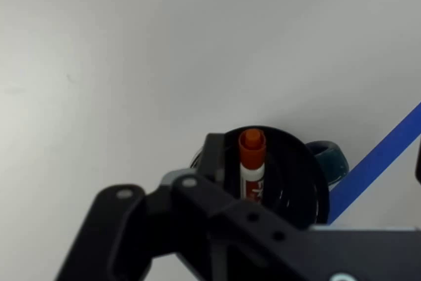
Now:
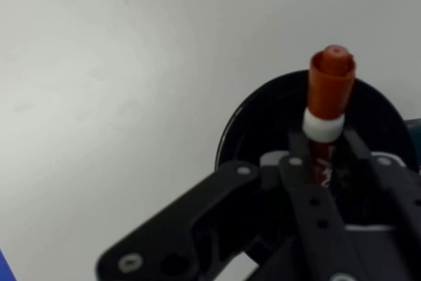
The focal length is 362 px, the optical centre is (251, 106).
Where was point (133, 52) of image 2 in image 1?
[87, 124]
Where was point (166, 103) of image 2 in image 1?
[125, 162]
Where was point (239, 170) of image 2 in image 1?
on the gripper
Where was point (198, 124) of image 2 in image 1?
[156, 173]
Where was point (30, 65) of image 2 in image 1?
out of view
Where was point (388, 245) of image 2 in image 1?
on the gripper
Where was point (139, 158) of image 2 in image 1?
hidden
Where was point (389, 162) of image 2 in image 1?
on the gripper
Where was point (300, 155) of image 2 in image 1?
on the gripper
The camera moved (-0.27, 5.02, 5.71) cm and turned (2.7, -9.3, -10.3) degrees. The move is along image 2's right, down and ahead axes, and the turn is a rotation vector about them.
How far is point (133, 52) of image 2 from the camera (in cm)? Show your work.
Match in image 1: (87, 124)
Lens distortion: small
Without the rotation = (87, 124) rotated by (-2.7, 9.3, 10.3) degrees = (151, 117)
Disparity in y = 117 - 52 = 65 px
Pixels from centre = 117 - 106 = 11 px
Depth = (focal length · move down - pixels from centre · move ahead) / disparity = (362 · 5.02 - 11 · 5.71) / 65 = (1817.24 - 62.81) / 65 = 1754.43 / 65 = 27.0 cm
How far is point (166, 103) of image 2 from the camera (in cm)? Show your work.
Match in image 1: (125, 162)
Lens distortion: small
Without the rotation = (125, 162) rotated by (-2.7, 9.3, 10.3) degrees = (178, 159)
Disparity in y = 159 - 103 = 56 px
Pixels from centre = 159 - 106 = 53 px
Depth = (focal length · move down - pixels from centre · move ahead) / disparity = (362 · 5.02 - 53 · 5.71) / 56 = (1817.24 - 302.63) / 56 = 1514.61 / 56 = 27.0 cm
